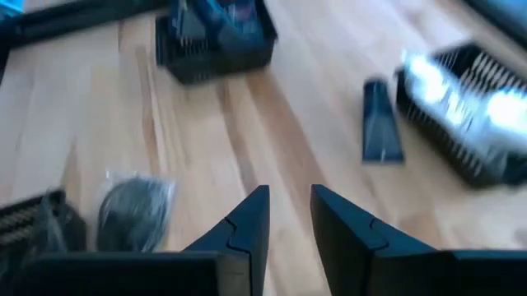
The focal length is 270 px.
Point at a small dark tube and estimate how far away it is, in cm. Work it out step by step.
Location: (382, 123)
Edge pixels: (383, 80), (383, 162)
Span in pixels = 162 - 80 = 82 px
Actual span ≈ 9.7 cm
Depth = focal length * actual span / span in pixels = 270 * 9.7 / 82 = 31.9 cm
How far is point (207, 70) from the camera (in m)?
0.354
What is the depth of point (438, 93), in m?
0.241
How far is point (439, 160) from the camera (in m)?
0.286
